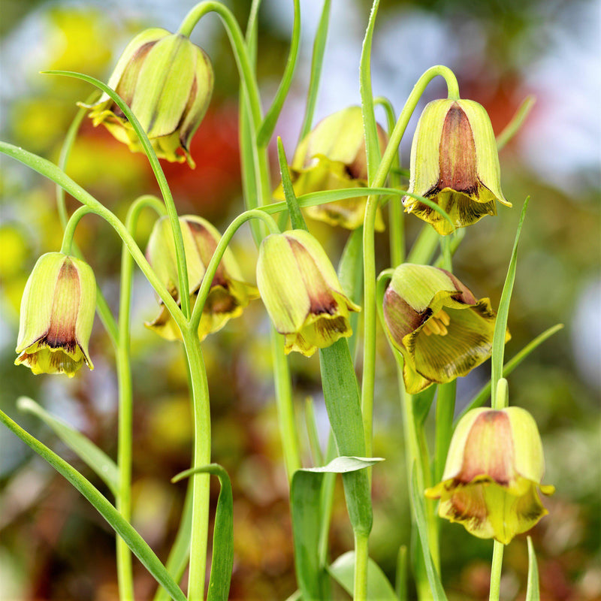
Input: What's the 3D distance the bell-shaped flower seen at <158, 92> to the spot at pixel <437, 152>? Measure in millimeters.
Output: 67mm.
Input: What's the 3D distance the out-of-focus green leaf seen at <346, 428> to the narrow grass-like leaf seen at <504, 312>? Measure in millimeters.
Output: 42mm.
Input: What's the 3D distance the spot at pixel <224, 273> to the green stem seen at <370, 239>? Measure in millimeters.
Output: 43mm.
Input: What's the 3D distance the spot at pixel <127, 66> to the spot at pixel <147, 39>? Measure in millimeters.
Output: 9mm.
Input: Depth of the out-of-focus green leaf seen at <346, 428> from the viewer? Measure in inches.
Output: 8.9in.
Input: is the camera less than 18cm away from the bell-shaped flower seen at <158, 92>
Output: No.
